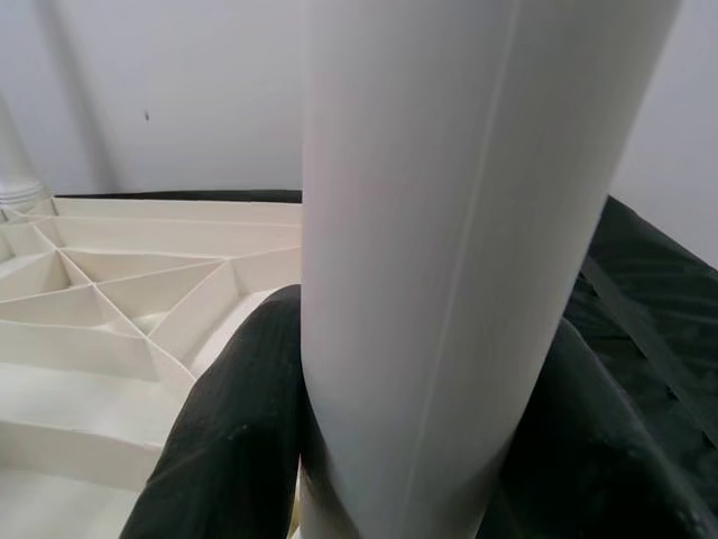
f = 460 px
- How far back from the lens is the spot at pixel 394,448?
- 58 millimetres
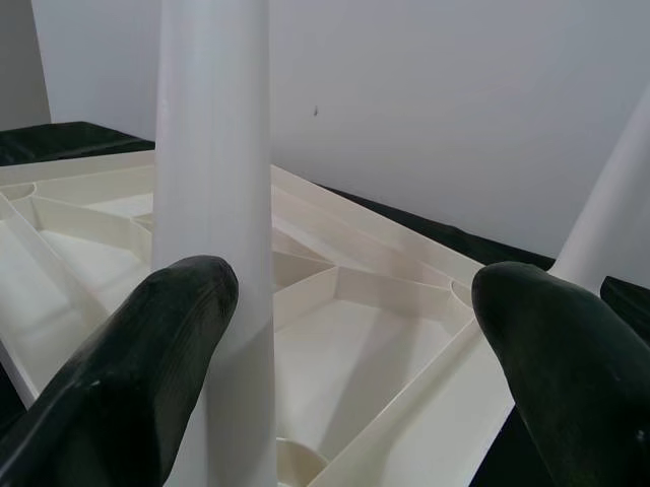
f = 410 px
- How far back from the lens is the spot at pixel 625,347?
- 62 millimetres
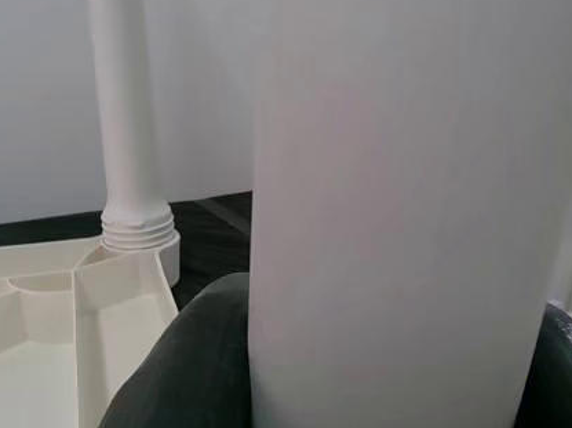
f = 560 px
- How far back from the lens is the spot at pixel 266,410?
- 64 millimetres
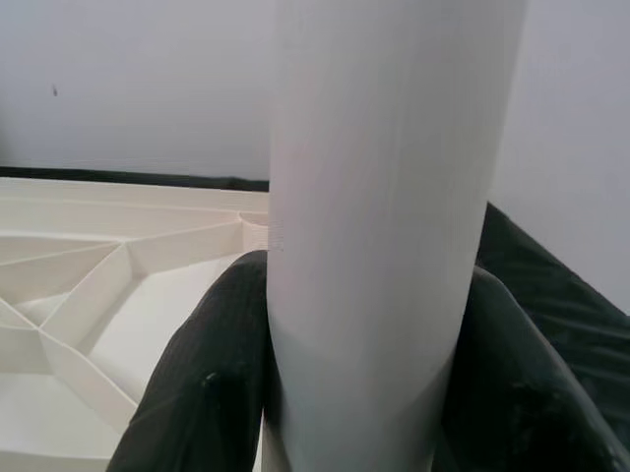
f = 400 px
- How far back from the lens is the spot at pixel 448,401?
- 67 millimetres
